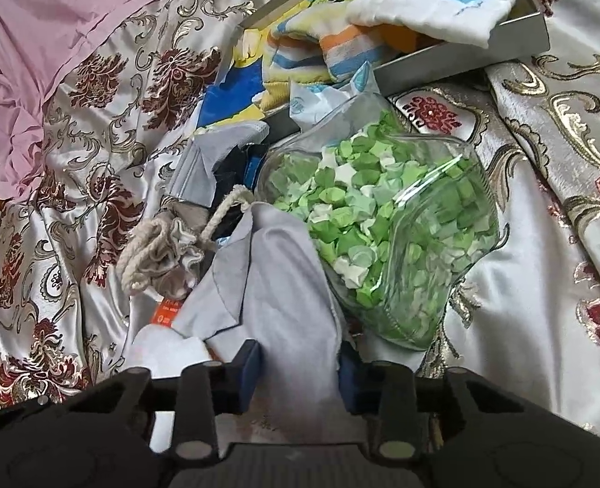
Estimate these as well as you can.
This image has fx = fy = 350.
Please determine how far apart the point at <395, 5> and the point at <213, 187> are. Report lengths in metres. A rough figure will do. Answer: Around 0.21 m, point to point.
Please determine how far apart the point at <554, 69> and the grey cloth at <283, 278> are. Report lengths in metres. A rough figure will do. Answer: 0.24 m
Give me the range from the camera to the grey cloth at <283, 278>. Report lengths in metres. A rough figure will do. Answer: It's about 0.14 m away.
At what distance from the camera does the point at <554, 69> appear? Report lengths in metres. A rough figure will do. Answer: Its depth is about 0.18 m.
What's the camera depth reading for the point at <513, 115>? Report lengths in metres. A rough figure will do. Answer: Looks like 0.18 m.
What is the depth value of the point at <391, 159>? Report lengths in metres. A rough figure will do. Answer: About 0.18 m.
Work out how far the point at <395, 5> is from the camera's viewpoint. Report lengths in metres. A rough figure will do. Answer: Approximately 0.20 m.
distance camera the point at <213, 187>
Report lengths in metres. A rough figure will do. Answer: Looks like 0.29 m.
